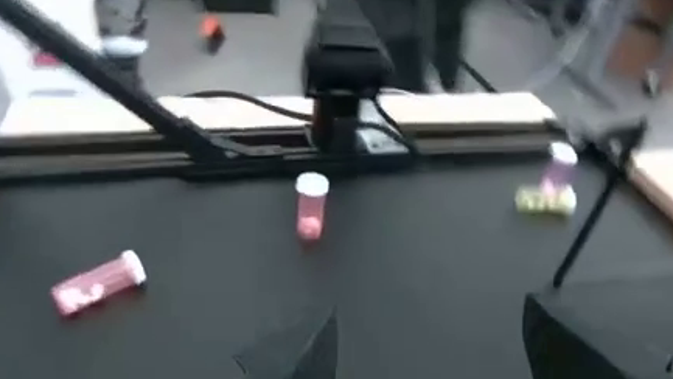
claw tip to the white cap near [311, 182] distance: 35.6 centimetres
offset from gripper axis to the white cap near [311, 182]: left: 7.4 centimetres, then down: 6.6 centimetres
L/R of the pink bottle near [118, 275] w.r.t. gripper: left
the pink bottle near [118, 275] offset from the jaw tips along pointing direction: 26.4 centimetres
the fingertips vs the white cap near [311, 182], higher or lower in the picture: lower
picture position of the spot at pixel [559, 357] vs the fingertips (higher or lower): lower
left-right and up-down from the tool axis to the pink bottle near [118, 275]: left: 22.1 centimetres, then down: 12.1 centimetres
